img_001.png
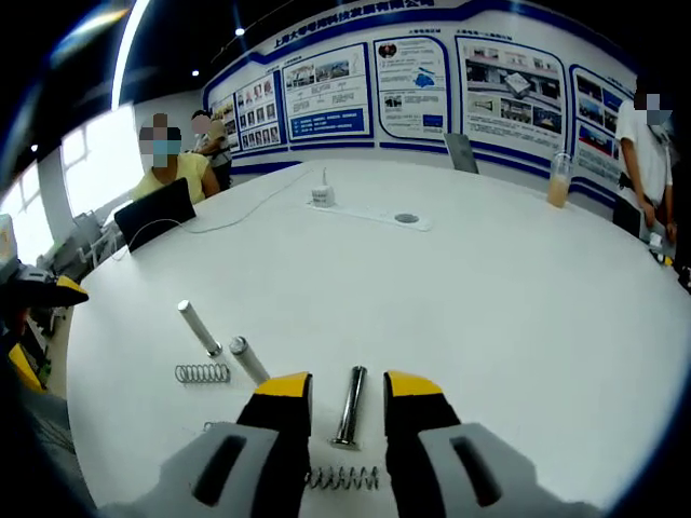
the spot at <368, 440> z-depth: 11.0 cm
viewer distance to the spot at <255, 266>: 28.3 cm
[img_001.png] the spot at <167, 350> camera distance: 16.5 cm
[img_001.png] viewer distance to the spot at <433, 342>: 17.1 cm
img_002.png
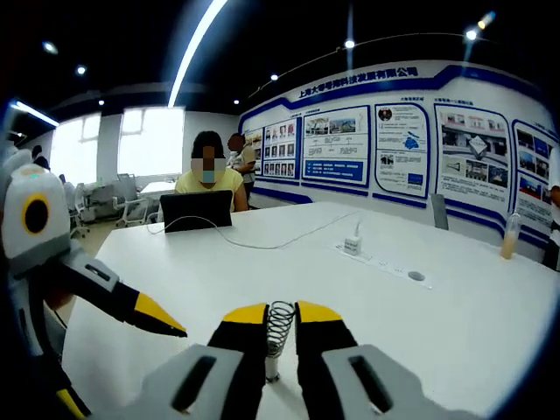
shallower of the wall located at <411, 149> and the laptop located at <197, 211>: the laptop
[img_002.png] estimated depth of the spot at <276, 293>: 27.2 cm
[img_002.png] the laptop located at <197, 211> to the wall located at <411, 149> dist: 208.2 cm
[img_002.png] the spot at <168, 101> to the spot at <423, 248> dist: 522.0 cm
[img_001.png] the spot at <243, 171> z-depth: 341.5 cm
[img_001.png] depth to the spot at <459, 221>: 36.1 cm
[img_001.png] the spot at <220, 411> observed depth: 12.3 cm
